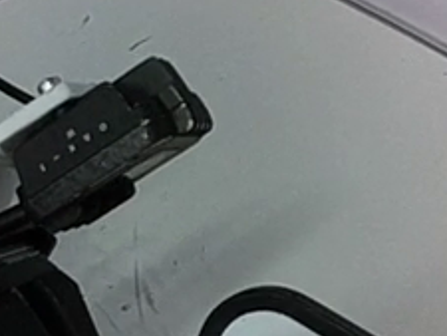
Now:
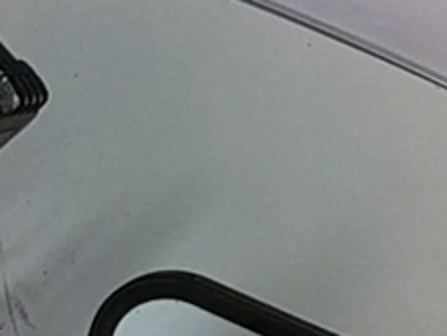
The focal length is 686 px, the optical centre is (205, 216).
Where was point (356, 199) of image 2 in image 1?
out of view
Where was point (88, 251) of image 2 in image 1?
[216, 249]
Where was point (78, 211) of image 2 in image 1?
[211, 210]
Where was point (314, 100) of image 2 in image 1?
[446, 130]
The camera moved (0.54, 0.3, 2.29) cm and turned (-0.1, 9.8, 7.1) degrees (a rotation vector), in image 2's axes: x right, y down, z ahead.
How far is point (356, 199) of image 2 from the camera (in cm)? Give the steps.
Match in image 1: out of view, so can't triangulate
Depth ~ 44.9 cm
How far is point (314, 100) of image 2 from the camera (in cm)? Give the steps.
Match in image 1: (446, 130)
Lens distortion: too large to triangulate
Depth ~ 51.7 cm
